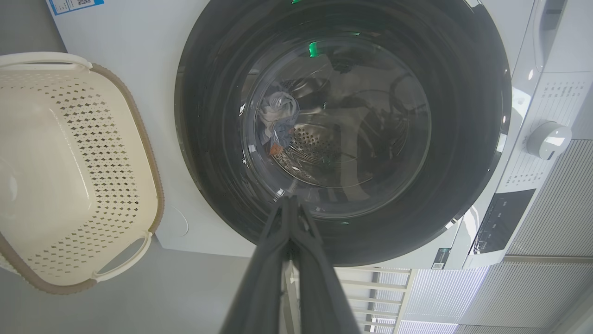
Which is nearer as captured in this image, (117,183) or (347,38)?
(347,38)

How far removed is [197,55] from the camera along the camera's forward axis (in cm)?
29.4

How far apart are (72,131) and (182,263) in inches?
18.05

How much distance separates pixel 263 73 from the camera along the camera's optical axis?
338mm

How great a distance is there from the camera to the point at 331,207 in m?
0.421

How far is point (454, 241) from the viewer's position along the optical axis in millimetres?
386

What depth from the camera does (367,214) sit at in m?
0.388

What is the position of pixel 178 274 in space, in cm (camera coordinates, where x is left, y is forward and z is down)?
(34.6, 63.4, 32.8)

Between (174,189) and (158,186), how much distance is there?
4.1 centimetres

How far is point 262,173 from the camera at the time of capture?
419 mm

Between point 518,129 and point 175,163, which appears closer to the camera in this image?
point 518,129

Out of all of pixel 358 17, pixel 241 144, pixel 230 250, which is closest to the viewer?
pixel 358 17

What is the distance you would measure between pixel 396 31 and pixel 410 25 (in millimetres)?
18

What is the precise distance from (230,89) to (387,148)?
0.880ft

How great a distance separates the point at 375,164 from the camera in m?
0.401

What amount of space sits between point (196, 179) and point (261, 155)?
121 millimetres

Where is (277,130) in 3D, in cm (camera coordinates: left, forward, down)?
(4.0, 42.9, -5.8)

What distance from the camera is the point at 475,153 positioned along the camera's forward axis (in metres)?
0.288

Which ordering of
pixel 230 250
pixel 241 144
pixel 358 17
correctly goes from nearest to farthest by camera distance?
1. pixel 358 17
2. pixel 241 144
3. pixel 230 250

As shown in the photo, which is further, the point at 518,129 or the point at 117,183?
the point at 117,183

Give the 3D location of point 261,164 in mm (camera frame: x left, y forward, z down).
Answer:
(69, 419, 7)

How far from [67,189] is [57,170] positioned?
1.49 inches

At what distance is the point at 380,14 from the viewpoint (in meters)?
0.270
